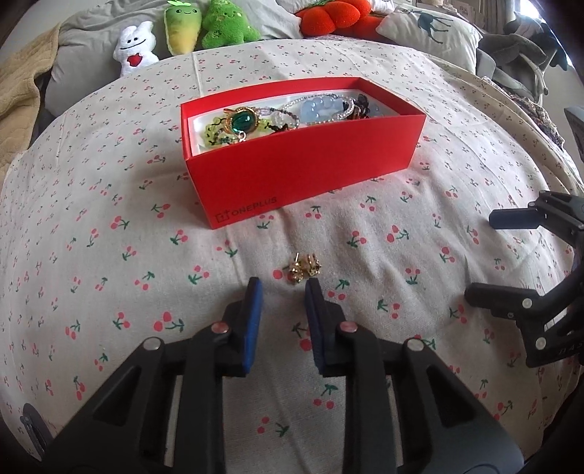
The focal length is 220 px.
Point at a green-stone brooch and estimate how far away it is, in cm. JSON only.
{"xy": [241, 120], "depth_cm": 13.6}
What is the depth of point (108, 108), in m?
0.256
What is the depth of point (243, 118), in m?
0.136
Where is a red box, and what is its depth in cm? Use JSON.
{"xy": [310, 175], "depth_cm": 14.0}
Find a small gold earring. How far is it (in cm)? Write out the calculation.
Pixel: (303, 269)
Edge pixels: (287, 273), (317, 259)
Size in pixels = √((317 - 287)² + (273 - 259)²) = 33 px
Physical size ≈ 2.0 cm
Depth = focal length × physical size / size in pixels = 220 × 2.0 / 33 = 13.3 cm
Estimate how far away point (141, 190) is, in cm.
15.7
